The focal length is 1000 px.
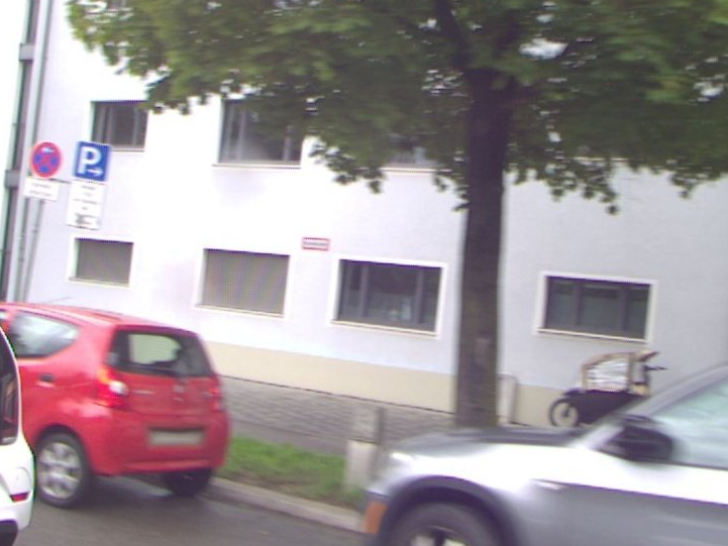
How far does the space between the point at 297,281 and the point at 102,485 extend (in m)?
10.4

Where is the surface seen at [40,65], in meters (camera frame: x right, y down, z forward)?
(-7.21, -4.45, 22.93)

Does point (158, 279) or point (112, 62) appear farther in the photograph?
point (158, 279)

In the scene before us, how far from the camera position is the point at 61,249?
2207 centimetres

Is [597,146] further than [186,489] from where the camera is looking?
Yes

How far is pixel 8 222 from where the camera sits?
78.2 ft

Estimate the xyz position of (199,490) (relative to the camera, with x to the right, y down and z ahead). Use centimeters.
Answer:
(-143, 183, 863)

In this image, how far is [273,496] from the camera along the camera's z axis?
8607 mm

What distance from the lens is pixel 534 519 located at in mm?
4879

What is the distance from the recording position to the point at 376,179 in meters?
10.9

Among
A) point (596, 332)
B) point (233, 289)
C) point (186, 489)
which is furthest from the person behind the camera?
point (233, 289)

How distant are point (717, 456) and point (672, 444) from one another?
0.73 feet

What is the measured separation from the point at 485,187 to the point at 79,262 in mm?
15042

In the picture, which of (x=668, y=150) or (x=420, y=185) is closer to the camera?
(x=668, y=150)

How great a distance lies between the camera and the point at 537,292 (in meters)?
16.2

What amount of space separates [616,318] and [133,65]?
356 inches

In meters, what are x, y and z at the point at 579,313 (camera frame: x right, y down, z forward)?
(3.48, 0.64, 16.03)

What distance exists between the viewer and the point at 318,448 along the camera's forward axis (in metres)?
10.7

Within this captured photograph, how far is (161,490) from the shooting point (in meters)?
8.63

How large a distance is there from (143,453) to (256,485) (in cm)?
166

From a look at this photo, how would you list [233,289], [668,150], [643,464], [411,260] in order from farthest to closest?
1. [233,289]
2. [411,260]
3. [668,150]
4. [643,464]

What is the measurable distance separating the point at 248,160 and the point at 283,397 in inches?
213

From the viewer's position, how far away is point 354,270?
19596 mm
